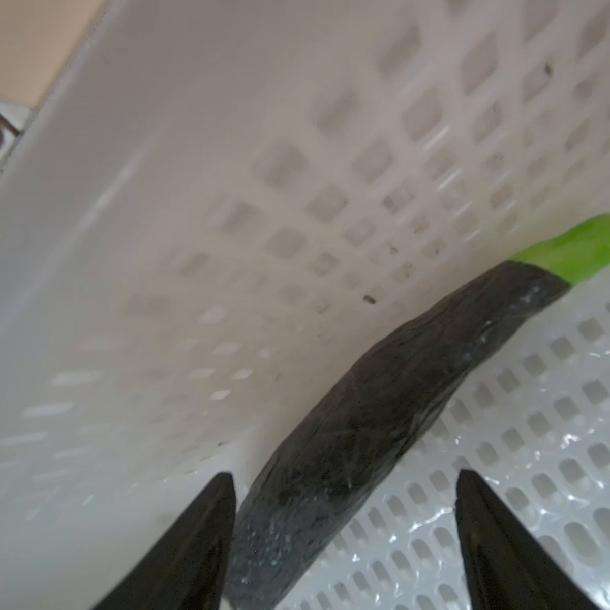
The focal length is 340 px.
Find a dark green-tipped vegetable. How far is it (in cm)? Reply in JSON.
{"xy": [400, 385], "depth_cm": 9.7}
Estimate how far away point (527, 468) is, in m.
0.11
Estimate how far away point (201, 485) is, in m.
0.14
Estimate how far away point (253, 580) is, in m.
0.11
